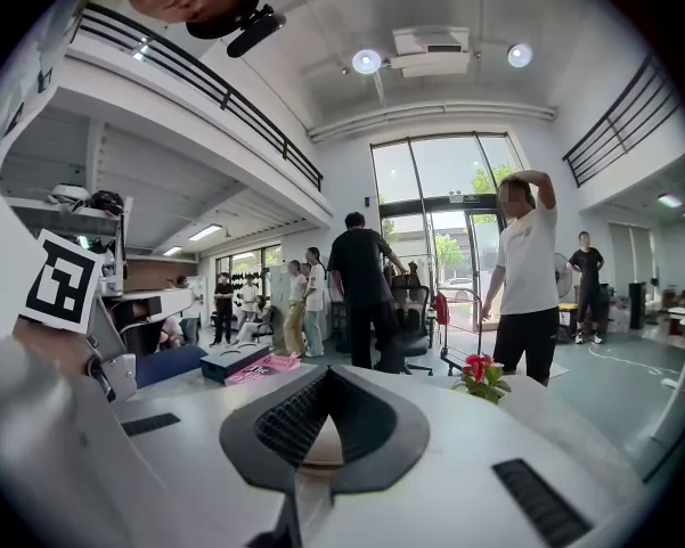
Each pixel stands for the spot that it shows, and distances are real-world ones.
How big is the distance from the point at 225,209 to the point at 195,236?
0.957 m

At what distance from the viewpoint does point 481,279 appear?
115.78 inches

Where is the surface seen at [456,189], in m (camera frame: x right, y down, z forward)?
(2.429, -1.795, 3.100)

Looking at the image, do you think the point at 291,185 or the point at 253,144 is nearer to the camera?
the point at 253,144

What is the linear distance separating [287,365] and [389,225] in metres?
3.481

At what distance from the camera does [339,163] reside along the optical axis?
144.01 inches

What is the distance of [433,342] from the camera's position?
2.835 metres

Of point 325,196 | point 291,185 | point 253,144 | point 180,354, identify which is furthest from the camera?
point 325,196

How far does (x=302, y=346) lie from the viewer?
2.552 meters

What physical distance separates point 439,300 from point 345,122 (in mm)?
4212

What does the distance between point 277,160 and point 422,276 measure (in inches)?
125.19

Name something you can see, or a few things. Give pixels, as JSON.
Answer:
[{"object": "case", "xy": [317, 444]}]

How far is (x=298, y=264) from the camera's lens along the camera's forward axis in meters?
2.857

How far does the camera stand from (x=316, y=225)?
3560 millimetres

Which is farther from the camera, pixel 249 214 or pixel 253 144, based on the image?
pixel 249 214

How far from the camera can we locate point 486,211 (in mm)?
2892

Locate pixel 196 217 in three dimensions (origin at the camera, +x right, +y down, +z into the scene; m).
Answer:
(-2.627, -1.062, 2.440)

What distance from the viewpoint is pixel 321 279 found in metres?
2.411
